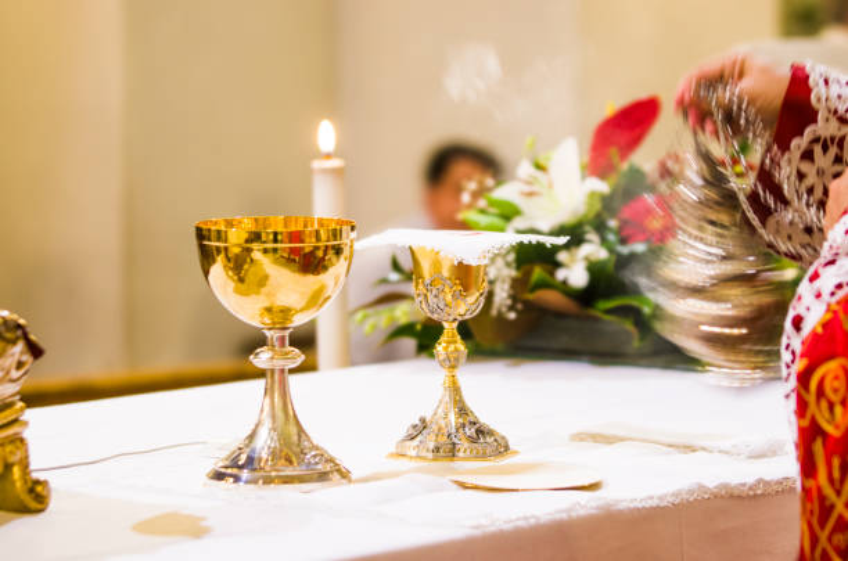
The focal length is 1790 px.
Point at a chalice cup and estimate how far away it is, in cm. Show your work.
Position in the image: (276, 305)
Edges: (273, 216), (279, 482)
Size in the image = √((279 − 273)² + (482 − 216)²) = 266 px
Actual size ≈ 21.2 cm
Depth = focal length × actual size / size in the image = 1790 × 21.2 / 266 = 142.7 cm
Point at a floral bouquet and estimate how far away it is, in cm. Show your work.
Position in the image: (557, 272)
Edges: (419, 349), (660, 169)
Size in the image = √((660 − 419)² + (349 − 169)²) = 301 px
Actual size ≈ 35.1 cm
Depth = focal length × actual size / size in the image = 1790 × 35.1 / 301 = 208.7 cm
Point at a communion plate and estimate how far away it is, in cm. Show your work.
Position in the image: (527, 477)
Edges: (451, 477), (600, 475)
Size in the image = √((600 − 451)² + (477 − 475)²) = 149 px
Actual size ≈ 12.0 cm
Depth = focal length × actual size / size in the image = 1790 × 12.0 / 149 = 144.2 cm
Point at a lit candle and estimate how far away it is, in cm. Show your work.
Position in the image: (329, 208)
Edges: (326, 119), (334, 366)
Size in the image = √((334 − 326)² + (366 − 119)²) = 247 px
Actual size ≈ 25.9 cm
Depth = focal length × actual size / size in the image = 1790 × 25.9 / 247 = 187.7 cm
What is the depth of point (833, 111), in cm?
160.3
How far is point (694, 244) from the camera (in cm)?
190.9
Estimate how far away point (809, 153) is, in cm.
162.6
